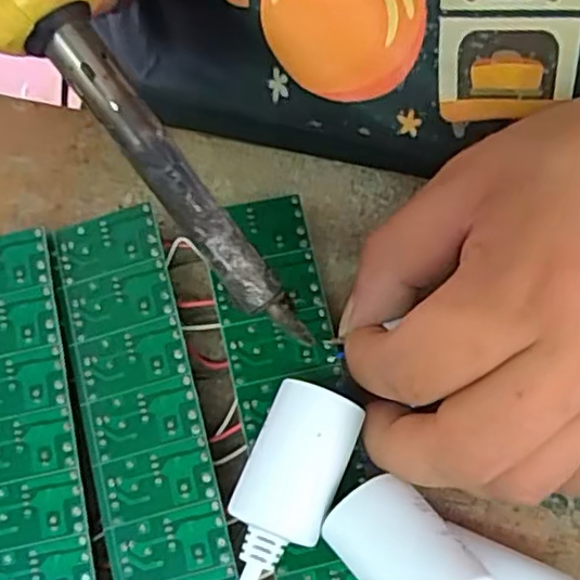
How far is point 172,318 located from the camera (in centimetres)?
22.7

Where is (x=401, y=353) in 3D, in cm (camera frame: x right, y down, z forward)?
(2.9, 1.7, 17.2)

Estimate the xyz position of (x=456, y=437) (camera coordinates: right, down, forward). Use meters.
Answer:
(0.043, 0.038, 0.167)

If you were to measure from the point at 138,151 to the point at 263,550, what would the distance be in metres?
0.113

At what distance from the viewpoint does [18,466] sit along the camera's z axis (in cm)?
21.7

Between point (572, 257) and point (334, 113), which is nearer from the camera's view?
point (572, 257)

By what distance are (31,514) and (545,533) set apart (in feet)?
0.540

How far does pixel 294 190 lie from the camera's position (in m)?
0.258

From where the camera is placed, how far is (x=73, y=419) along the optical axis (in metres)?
0.220

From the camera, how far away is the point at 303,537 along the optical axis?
0.608ft

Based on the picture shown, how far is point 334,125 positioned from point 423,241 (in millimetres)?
59

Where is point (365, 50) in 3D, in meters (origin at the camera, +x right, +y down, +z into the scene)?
(0.025, -0.073, 0.226)

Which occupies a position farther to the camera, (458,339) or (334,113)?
(334,113)

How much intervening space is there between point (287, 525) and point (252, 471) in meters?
0.019

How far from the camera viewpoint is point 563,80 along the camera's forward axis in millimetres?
218

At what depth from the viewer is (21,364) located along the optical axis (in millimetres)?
228

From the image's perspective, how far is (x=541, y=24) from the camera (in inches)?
8.28

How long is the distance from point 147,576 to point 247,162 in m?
0.148

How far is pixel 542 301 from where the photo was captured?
0.156 metres

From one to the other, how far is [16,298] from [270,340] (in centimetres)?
8.4

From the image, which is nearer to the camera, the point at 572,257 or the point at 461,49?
the point at 572,257
